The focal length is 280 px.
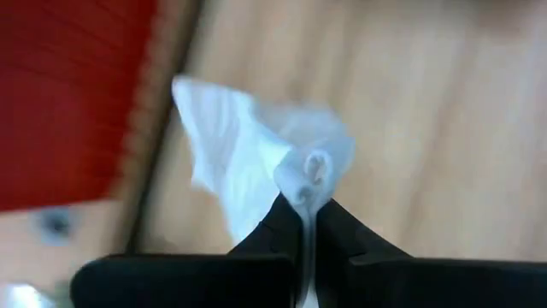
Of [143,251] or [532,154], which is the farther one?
[143,251]

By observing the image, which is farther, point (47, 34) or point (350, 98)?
point (350, 98)

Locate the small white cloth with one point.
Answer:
(248,154)

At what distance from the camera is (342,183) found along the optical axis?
0.31 meters

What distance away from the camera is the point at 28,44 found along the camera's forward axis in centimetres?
22.4

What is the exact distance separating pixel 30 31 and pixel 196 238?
0.854 ft

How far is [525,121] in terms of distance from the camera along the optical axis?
0.26 meters

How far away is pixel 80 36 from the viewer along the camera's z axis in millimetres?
266

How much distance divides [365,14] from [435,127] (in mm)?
146

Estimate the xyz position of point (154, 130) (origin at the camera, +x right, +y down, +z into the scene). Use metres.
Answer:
(-0.162, -0.036, 0.367)

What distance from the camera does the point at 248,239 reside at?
66mm

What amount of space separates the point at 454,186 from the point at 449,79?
0.11 m

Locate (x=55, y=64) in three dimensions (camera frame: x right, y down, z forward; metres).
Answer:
(-0.201, -0.084, 0.249)

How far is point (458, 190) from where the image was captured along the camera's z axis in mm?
274

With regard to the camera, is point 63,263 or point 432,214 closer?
point 432,214

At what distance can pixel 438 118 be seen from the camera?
11.13 inches

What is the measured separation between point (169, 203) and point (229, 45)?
21.9 cm

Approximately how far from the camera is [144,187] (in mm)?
369
